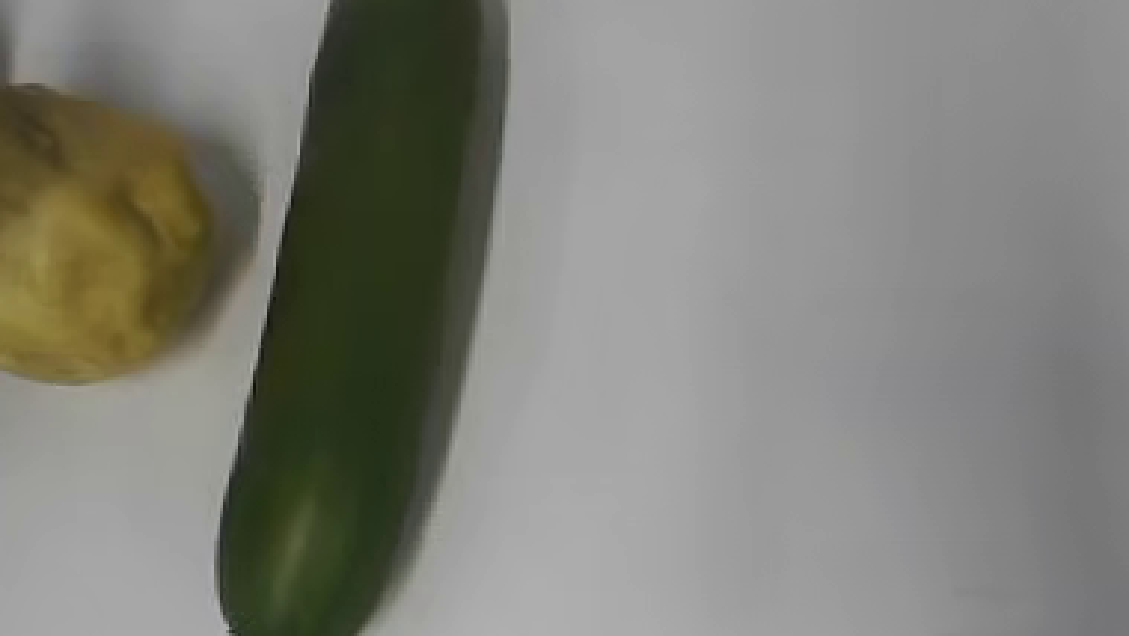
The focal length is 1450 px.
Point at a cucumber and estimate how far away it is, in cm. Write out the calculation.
Pixel: (352, 286)
Endpoints: (276, 276), (448, 311)
Span in the image = √((448 − 276)² + (311 − 276)²) = 176 px
True span ≈ 4.0 cm
Distance from the camera = focal length × true span ÷ span in the image = 1450 × 4.0 ÷ 176 = 33.0 cm
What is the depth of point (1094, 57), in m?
0.351
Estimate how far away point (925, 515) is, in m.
0.337
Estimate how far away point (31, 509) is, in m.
0.372
